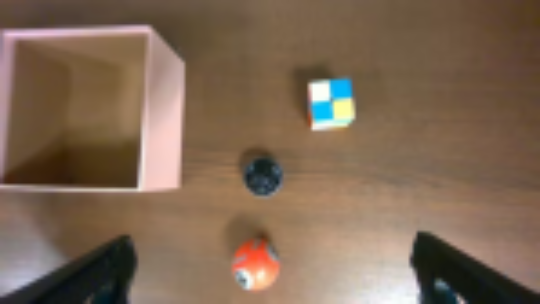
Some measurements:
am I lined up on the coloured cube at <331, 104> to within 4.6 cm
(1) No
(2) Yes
(1) No
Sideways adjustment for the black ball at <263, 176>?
0.7 cm left
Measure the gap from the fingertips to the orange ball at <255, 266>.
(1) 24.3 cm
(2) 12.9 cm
(1) 24.3 cm
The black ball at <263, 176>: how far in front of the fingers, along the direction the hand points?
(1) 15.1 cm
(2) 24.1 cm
(2) 24.1 cm
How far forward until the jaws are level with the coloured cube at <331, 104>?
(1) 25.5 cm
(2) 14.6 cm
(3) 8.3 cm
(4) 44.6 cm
(1) 25.5 cm
